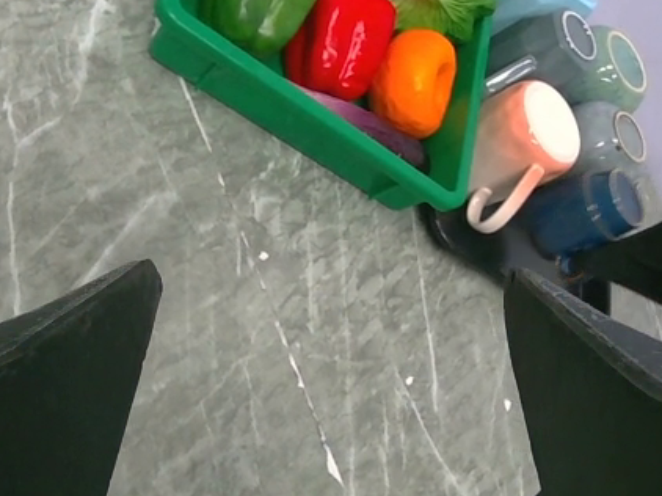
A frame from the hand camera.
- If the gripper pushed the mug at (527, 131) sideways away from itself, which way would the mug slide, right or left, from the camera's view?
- Right.
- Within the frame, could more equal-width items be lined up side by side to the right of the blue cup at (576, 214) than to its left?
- No.
